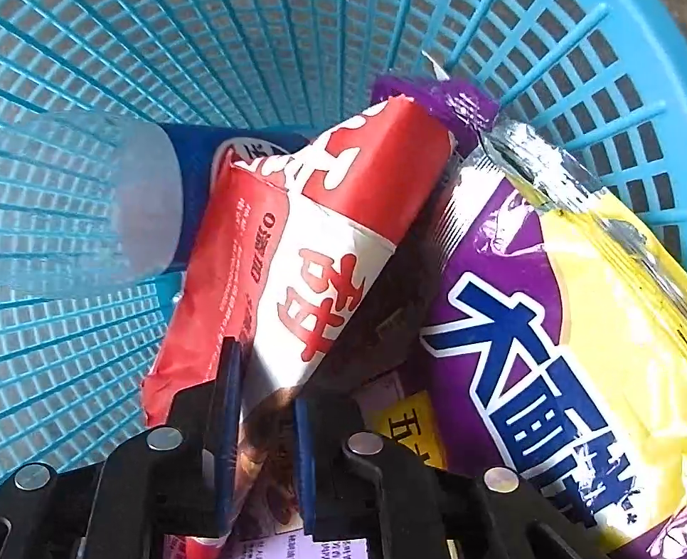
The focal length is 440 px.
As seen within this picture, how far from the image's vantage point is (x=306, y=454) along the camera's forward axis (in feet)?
0.257

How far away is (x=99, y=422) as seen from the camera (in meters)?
0.169

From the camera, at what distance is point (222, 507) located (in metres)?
0.067

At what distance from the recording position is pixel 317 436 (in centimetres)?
8.3

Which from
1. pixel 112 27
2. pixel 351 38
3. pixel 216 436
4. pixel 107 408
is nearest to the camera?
pixel 216 436

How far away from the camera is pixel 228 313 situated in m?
0.118

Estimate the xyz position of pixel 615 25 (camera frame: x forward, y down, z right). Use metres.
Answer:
(0.066, -0.050, 0.059)

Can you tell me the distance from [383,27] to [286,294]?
99 millimetres

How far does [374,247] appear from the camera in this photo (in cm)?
8.9

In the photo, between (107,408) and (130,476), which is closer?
(130,476)

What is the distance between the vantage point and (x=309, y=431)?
8.4 cm

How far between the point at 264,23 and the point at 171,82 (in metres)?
0.049

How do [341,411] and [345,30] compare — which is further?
[345,30]

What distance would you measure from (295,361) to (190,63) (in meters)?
0.132

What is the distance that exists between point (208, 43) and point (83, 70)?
2.00 inches

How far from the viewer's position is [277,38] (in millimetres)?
152

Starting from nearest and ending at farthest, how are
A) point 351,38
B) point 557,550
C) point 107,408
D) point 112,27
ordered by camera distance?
point 557,550
point 112,27
point 351,38
point 107,408

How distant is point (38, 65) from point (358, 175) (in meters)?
0.124

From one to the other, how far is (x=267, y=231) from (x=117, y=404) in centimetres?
13.8

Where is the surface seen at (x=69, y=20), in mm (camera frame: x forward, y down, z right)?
(106, -87, -89)

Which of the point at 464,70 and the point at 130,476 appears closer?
the point at 130,476

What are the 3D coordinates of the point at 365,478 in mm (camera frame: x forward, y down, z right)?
(74, 36, 5)

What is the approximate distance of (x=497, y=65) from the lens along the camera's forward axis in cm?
11.1
